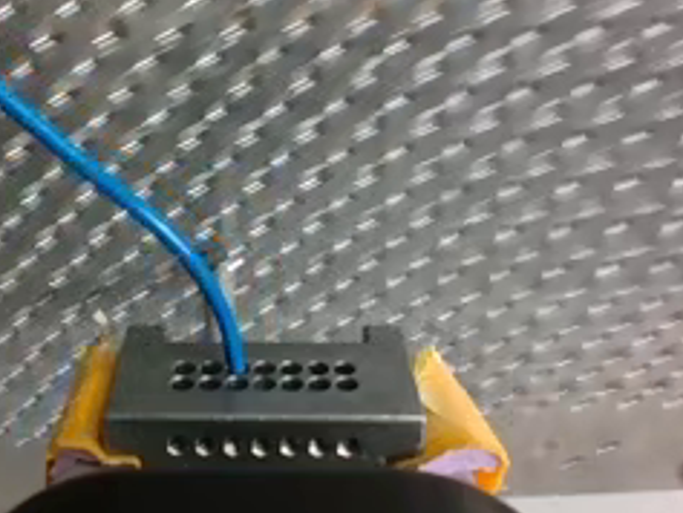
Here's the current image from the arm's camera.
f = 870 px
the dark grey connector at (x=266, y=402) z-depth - 0.122 m
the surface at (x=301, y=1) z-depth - 0.267 m
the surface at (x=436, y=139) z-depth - 0.303 m
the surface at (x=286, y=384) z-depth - 0.128 m
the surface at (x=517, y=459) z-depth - 0.423 m
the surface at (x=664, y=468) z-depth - 0.435 m
